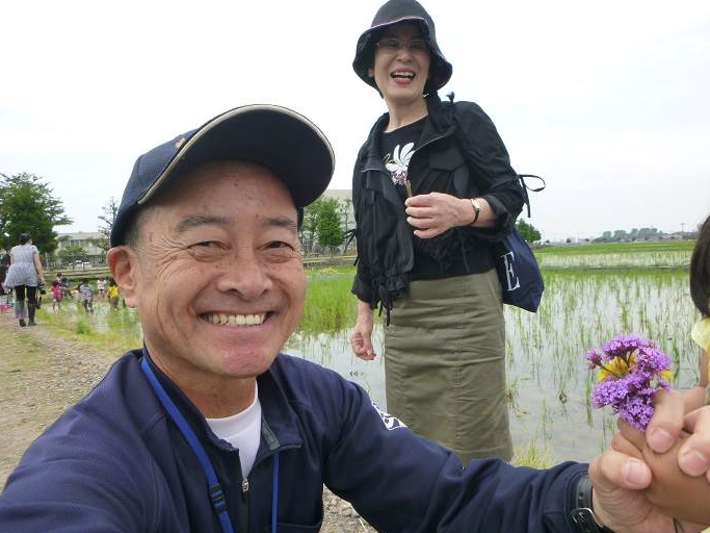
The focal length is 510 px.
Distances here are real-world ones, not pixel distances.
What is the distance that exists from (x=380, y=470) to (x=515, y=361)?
4.83m

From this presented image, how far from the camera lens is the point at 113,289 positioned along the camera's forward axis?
16.2 m

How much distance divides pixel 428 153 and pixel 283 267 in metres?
1.17

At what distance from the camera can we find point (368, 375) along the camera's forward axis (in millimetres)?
5742

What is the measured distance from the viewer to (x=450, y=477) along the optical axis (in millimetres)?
1292

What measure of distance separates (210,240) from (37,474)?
20.9 inches

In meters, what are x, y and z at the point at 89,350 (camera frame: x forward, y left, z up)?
(6.91, 3.62, -1.14)

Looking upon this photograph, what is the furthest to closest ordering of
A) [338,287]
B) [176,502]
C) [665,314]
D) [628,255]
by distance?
1. [628,255]
2. [338,287]
3. [665,314]
4. [176,502]

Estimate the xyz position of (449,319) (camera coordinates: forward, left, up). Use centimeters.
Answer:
(214, -40, -22)

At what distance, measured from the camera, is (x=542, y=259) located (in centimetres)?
2499

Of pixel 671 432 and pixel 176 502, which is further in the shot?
pixel 176 502

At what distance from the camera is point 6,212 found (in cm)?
2852

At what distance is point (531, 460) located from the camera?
117 inches

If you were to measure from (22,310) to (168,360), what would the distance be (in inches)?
427

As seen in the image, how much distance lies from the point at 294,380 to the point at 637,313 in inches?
299

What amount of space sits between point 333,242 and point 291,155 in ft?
141

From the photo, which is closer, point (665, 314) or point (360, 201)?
point (360, 201)

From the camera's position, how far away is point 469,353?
212 cm

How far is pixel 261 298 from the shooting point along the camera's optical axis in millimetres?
1174

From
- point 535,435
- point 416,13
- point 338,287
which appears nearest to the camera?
point 416,13

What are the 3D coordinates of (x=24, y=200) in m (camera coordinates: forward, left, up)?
(28.40, 18.51, 3.70)

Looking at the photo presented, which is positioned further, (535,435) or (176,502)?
(535,435)

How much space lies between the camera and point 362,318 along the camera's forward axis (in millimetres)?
2575
